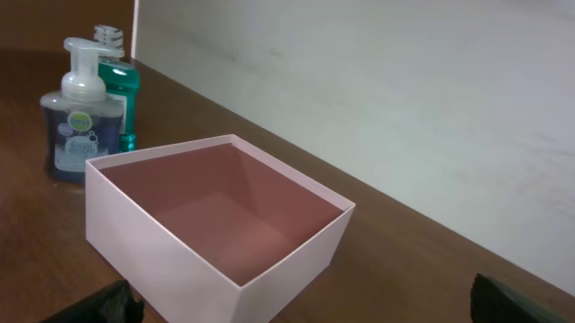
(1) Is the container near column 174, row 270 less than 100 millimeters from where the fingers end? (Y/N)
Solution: N
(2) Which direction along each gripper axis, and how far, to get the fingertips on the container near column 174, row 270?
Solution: 88 millimeters left, 92 millimeters down and 120 millimeters forward
